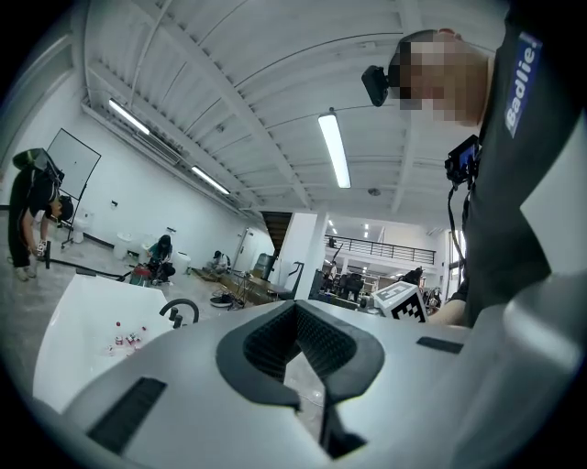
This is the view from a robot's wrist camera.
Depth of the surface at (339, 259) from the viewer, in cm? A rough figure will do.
643 cm
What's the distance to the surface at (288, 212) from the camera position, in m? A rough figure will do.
4.25 m
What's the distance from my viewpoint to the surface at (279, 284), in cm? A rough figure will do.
353 cm
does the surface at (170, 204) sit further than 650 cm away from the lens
No
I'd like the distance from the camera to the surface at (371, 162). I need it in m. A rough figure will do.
1.84 m
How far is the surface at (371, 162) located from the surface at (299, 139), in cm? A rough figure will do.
116 cm
